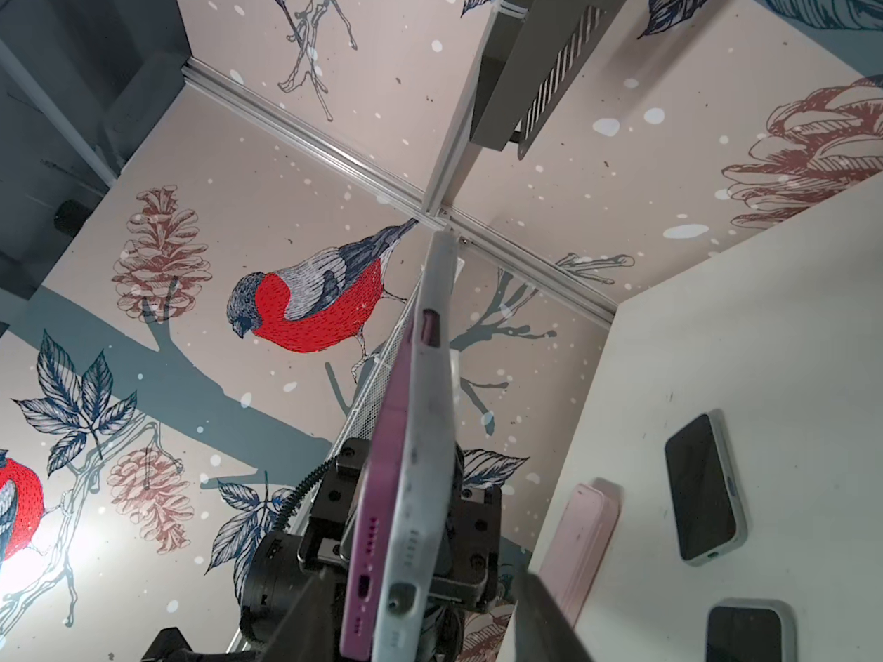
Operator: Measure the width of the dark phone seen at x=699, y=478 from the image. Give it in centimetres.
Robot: 6.7 centimetres
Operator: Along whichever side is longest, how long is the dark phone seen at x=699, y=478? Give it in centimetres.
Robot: 14.3 centimetres
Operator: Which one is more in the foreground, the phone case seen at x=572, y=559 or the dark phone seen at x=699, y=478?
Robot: the dark phone
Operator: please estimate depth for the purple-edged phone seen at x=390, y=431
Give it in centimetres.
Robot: 10.2 centimetres
